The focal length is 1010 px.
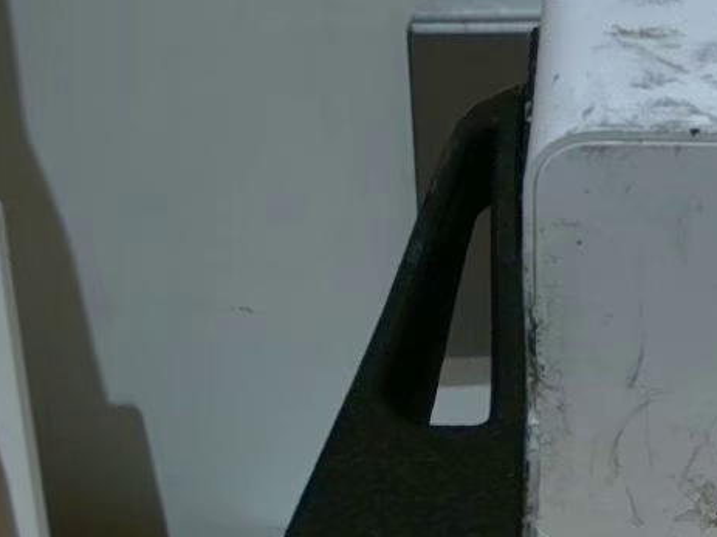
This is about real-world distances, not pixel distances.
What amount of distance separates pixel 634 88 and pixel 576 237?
0.016 m

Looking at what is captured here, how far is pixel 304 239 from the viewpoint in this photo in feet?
0.878

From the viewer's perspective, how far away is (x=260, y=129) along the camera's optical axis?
0.253 metres

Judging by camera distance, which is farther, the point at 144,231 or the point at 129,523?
the point at 129,523

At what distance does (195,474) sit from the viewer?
31.8cm

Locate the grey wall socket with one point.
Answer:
(449, 98)

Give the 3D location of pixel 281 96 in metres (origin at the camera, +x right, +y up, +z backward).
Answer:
(-0.018, 0.042, -0.247)

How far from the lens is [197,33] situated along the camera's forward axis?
24.2cm

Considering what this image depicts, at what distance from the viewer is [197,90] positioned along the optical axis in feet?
0.820

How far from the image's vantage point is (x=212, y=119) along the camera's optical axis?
253 millimetres

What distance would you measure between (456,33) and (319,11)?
0.112 ft

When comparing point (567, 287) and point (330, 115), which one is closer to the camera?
point (567, 287)

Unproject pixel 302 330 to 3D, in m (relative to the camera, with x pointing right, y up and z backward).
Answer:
(-0.014, -0.016, -0.283)

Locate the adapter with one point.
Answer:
(672,263)

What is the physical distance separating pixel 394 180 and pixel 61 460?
0.139m

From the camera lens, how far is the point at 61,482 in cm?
32.6

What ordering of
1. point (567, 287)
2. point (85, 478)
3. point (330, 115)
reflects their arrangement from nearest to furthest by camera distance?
point (567, 287), point (330, 115), point (85, 478)

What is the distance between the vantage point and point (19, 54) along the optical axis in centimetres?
25.3

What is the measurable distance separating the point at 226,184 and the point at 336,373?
6.3cm
